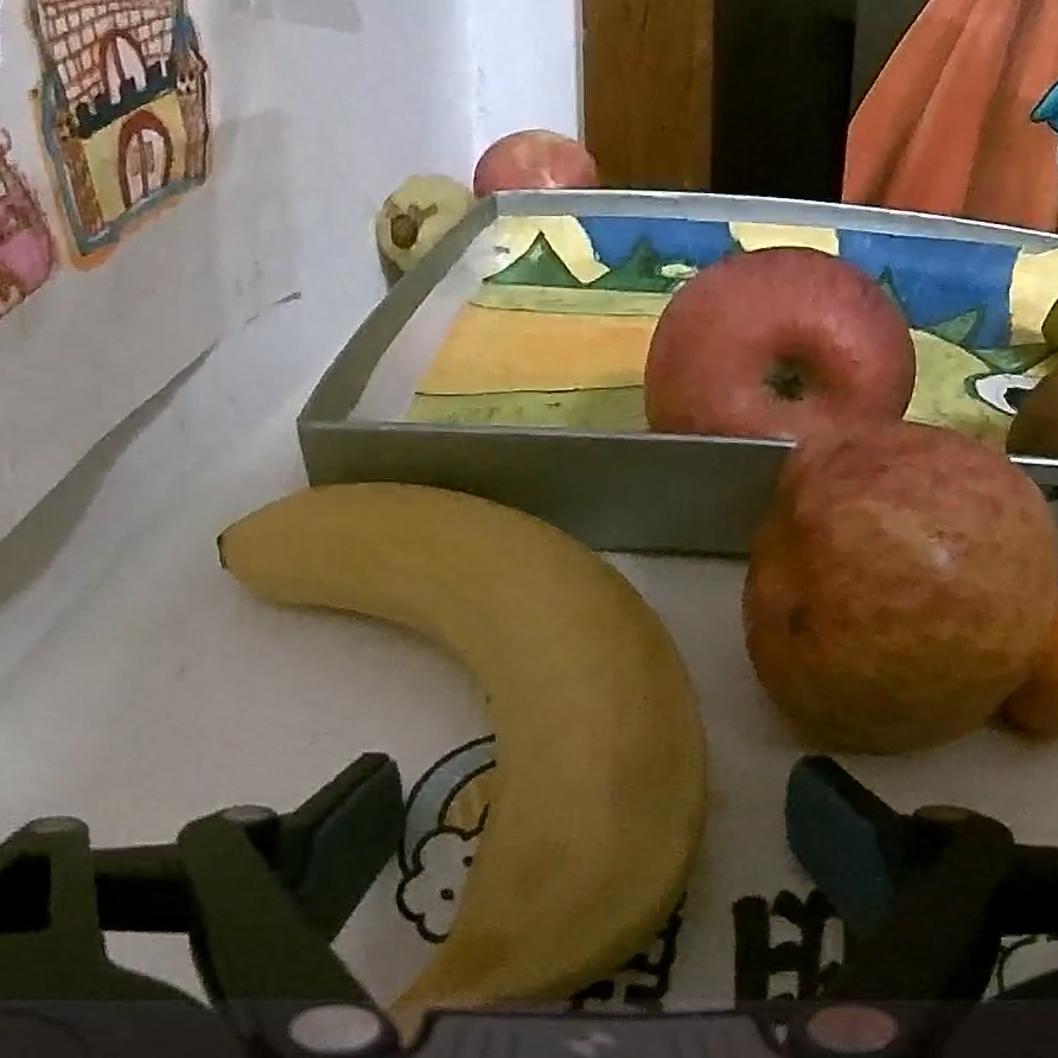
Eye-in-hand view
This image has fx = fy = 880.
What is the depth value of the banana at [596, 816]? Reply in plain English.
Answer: The banana at [596, 816] appears at a camera distance of 134 millimetres.
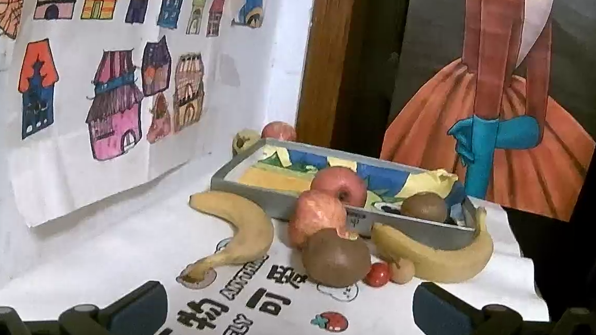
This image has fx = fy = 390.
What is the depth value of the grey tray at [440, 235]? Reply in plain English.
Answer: The grey tray at [440, 235] appears at a camera distance of 434 millimetres.
